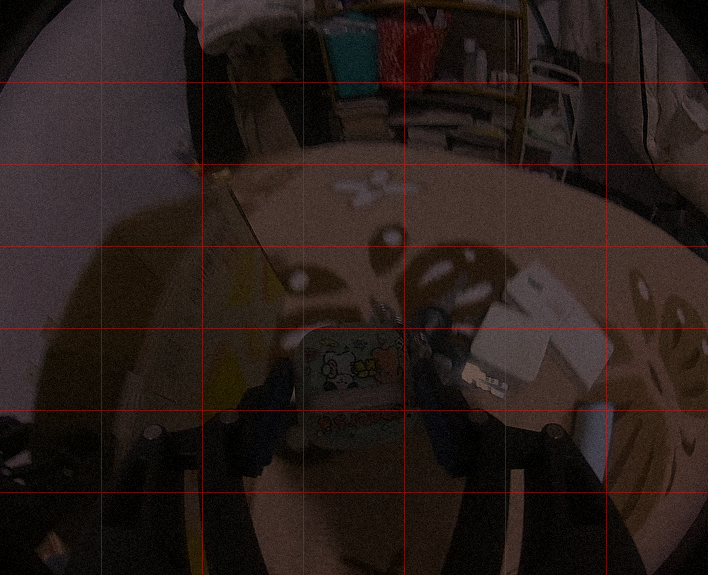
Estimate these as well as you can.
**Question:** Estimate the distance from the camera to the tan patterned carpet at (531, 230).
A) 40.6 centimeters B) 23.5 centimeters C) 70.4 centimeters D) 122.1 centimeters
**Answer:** B) 23.5 centimeters

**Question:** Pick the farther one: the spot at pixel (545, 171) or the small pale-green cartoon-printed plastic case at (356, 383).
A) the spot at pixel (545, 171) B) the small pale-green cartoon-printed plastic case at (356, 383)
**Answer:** A) the spot at pixel (545, 171)

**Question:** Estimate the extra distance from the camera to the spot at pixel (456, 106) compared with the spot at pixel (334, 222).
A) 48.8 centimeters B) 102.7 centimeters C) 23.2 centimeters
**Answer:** A) 48.8 centimeters

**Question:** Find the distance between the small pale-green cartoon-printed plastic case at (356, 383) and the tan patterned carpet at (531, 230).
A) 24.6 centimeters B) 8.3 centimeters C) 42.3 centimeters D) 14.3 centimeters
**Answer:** A) 24.6 centimeters

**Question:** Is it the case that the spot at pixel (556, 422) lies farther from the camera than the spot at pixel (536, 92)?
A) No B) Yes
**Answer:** A) No

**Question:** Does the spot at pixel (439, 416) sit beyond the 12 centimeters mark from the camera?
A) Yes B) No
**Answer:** B) No

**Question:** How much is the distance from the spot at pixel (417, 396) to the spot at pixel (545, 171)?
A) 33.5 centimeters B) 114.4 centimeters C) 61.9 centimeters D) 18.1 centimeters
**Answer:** B) 114.4 centimeters

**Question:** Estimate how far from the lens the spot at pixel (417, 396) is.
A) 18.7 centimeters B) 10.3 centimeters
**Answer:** B) 10.3 centimeters

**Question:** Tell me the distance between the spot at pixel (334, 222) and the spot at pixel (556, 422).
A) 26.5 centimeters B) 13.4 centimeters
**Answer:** A) 26.5 centimeters

